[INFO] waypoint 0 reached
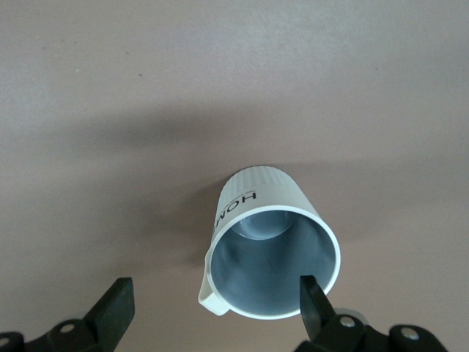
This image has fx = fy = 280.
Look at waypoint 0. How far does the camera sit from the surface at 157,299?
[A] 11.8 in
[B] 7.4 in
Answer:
A
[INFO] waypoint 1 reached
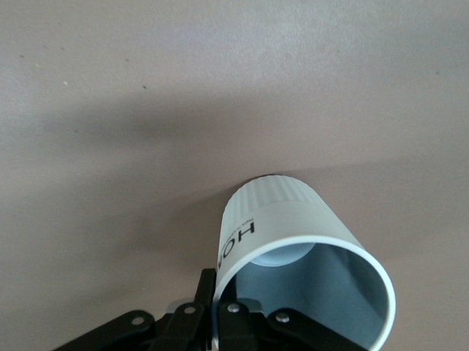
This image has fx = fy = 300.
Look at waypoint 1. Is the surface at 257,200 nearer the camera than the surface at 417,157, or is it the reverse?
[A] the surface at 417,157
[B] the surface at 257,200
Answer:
B
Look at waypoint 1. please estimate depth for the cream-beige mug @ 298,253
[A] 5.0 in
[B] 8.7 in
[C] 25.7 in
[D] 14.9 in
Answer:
B
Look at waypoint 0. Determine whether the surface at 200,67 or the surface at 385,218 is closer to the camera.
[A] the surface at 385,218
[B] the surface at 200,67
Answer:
B
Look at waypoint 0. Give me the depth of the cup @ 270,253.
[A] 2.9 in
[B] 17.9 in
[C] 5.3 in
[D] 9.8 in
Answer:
D
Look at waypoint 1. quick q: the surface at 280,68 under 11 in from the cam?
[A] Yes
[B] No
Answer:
A
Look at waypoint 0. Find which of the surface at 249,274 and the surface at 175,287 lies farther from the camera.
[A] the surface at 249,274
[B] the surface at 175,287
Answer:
B
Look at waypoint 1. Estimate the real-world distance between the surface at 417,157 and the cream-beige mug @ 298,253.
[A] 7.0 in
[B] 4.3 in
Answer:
B
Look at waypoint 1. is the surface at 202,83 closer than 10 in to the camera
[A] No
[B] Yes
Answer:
B
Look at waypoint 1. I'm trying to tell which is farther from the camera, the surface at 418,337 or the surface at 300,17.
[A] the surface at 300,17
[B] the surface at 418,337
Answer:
B
